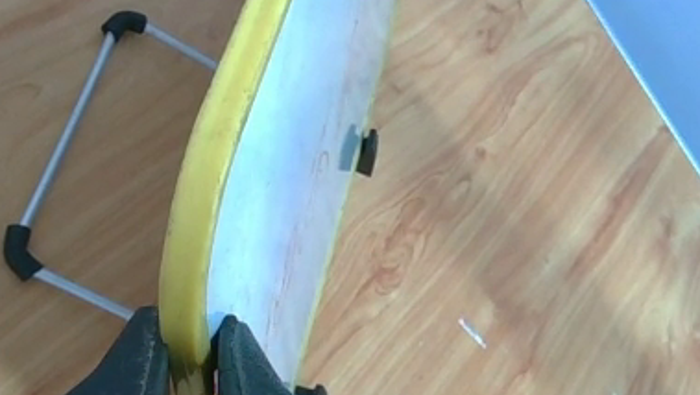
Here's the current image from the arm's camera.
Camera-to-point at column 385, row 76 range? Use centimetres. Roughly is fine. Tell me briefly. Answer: I'd estimate 54 centimetres.
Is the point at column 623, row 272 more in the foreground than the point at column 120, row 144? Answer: Nope
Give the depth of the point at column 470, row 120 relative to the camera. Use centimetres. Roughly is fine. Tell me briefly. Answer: Looks like 59 centimetres.
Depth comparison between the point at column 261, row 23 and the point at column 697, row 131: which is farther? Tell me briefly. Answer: The point at column 697, row 131 is further.
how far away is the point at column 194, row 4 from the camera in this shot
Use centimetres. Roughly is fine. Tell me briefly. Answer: Close to 45 centimetres.
